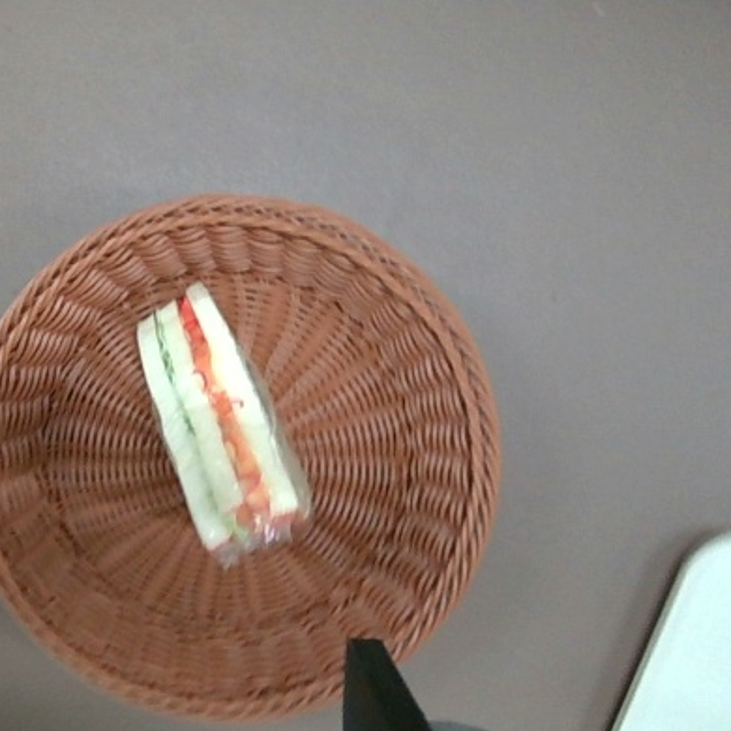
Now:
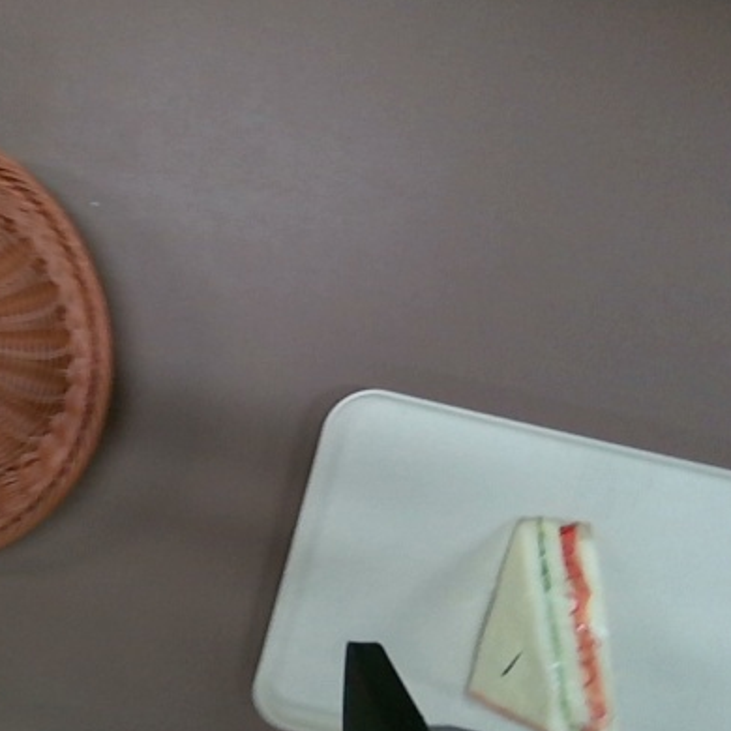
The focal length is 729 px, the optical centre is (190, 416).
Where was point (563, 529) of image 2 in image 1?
out of view
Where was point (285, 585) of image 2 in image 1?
out of view
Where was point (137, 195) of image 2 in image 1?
[499, 308]
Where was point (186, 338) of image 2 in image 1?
[531, 469]
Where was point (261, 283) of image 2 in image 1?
[624, 416]
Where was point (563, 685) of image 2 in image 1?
out of view
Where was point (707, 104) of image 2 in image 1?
out of view
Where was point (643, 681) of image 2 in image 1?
out of view
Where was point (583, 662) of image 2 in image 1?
out of view
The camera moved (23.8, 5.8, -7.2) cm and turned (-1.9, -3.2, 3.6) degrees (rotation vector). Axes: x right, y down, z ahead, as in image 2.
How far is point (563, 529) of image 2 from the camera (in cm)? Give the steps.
In image 1: out of view, so can't triangulate
Estimated depth: about 50.4 cm
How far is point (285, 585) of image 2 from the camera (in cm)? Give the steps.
In image 1: out of view, so can't triangulate
Estimated depth: about 53.1 cm
